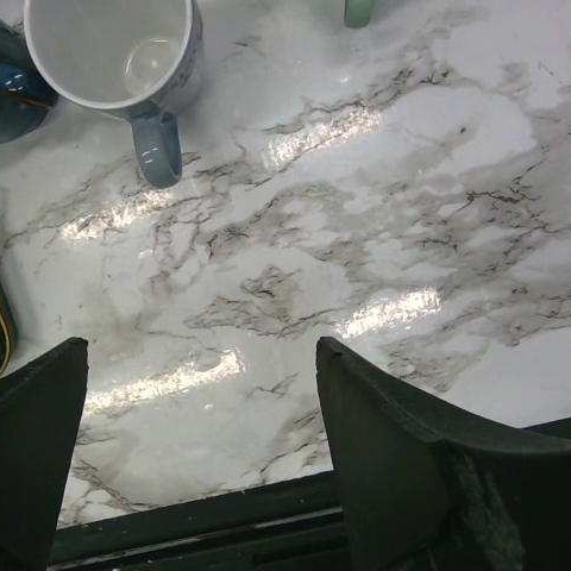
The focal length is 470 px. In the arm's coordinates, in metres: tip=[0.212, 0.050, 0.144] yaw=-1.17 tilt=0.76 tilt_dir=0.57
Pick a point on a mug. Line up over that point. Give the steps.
Mug: pixel (125, 58)
Spot straight below the gripper: (244, 293)
Error right in the image: about -0.068 m
Error up in the image: about 0.137 m
Image right, in the arm's axes = (cos(yaw), sin(yaw)) = (cos(-1.17), sin(-1.17)) = (0.390, -0.921)
Image up, in the arm's axes = (-sin(yaw), cos(yaw)) = (0.921, 0.390)
Move = error right * image right + error up * image up = -0.068 * (0.390, -0.921) + 0.137 * (0.921, 0.390) = (0.100, 0.116) m
Target = tip + move = (0.212, 0.050) + (0.100, 0.116) = (0.312, 0.166) m
Length of the move = sqrt(0.100^2 + 0.116^2) = 0.153 m
Lined up to begin with (within 0.02 m)? 0.153 >= 0.02, so no
